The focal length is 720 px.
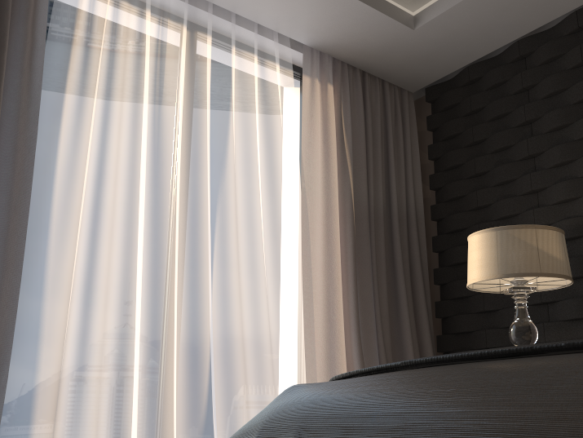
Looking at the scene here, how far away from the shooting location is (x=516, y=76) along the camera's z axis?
12.9 feet

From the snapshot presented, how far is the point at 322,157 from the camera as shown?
13.3 ft

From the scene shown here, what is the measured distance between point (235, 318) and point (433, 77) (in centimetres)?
207

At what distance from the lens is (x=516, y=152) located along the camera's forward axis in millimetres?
3886

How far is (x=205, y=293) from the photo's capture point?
335cm

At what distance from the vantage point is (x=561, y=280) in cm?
302

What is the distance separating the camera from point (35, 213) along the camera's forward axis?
9.67ft

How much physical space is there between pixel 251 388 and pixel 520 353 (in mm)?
2319

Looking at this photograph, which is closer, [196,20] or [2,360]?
[2,360]

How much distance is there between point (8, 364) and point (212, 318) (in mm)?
937

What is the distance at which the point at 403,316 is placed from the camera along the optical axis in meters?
4.08

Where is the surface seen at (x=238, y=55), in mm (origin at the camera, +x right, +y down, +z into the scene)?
(-280, -875, 3830)

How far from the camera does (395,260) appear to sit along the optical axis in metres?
4.20

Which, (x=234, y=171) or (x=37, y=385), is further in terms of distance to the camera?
(x=234, y=171)

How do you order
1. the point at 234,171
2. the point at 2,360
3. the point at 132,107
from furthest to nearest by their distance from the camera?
1. the point at 234,171
2. the point at 132,107
3. the point at 2,360

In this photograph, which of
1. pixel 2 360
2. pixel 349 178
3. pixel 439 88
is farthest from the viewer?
pixel 439 88

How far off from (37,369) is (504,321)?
2.31m

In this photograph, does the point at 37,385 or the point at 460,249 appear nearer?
the point at 37,385

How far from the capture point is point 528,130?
152 inches

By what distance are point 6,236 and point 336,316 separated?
172 centimetres

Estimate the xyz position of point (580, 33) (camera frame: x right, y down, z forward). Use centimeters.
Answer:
(152, -98, 364)

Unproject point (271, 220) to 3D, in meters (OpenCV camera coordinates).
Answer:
(-0.10, 0.01, 3.78)

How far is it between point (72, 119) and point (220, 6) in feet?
3.60
